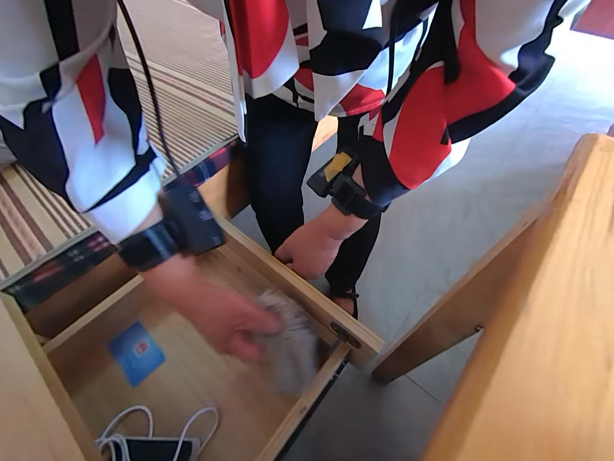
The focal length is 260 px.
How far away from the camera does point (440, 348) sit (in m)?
0.412

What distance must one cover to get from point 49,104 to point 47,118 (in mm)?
10

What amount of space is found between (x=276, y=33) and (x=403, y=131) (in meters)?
0.150

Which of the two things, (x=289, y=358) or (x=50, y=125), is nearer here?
(x=50, y=125)

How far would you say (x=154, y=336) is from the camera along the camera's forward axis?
419 millimetres

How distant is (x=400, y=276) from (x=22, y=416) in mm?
908

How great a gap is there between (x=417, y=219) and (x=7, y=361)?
3.647ft

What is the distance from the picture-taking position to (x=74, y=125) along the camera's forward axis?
205 millimetres

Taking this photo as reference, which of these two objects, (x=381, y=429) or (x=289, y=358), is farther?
(x=381, y=429)

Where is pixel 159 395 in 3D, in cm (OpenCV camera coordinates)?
(-20.9, 23.3, 37.3)

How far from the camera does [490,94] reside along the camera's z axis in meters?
0.204

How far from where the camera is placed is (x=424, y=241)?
1.022m

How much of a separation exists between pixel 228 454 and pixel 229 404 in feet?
0.181

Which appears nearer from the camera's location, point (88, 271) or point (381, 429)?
point (88, 271)

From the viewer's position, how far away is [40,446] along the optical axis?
23.1 cm

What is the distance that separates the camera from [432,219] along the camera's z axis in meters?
1.068

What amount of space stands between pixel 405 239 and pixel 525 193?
528 mm

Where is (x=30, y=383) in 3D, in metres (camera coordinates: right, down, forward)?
(-0.270, 0.150, 0.257)

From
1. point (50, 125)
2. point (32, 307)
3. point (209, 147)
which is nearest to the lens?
point (50, 125)

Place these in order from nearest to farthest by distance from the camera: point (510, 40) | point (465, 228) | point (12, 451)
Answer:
point (510, 40) → point (12, 451) → point (465, 228)

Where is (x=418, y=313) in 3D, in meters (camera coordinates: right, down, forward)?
(0.355, 0.265, 0.836)

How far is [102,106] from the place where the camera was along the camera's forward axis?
212mm

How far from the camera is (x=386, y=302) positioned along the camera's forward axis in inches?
34.11
